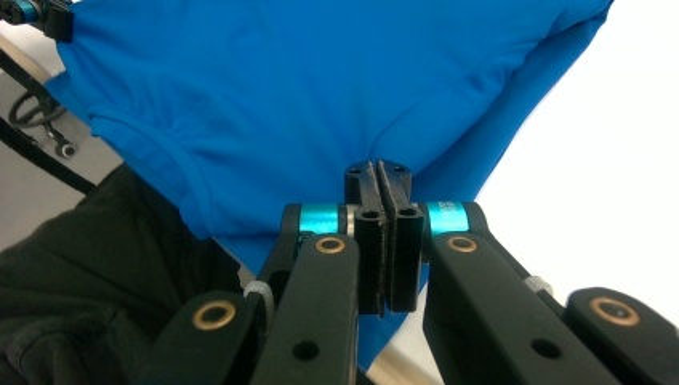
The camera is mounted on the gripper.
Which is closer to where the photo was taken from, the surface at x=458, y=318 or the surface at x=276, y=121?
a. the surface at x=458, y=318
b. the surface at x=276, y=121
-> a
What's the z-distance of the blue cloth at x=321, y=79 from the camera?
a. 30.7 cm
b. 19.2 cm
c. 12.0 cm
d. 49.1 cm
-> b
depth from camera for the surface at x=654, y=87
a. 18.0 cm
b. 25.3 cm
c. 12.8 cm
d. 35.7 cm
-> a
